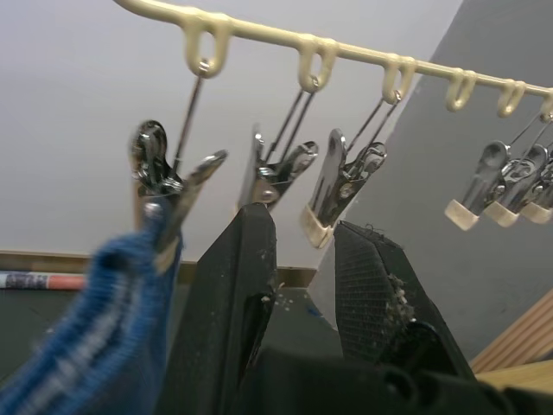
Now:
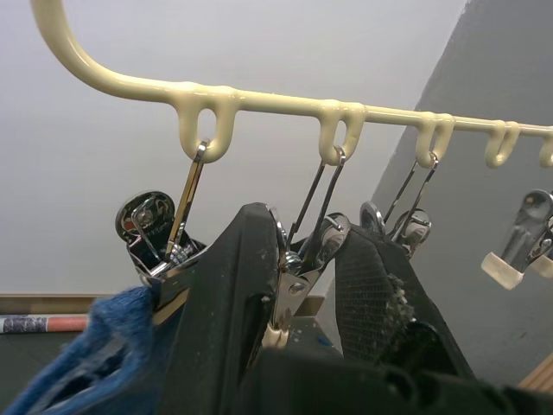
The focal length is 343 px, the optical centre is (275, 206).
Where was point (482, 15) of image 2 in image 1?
out of view
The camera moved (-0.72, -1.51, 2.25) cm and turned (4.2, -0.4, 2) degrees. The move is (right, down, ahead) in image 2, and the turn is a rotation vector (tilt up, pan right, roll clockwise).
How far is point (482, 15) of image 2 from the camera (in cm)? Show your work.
Same point in image 1: out of view, so can't triangulate
Estimated depth ≈ 74.7 cm
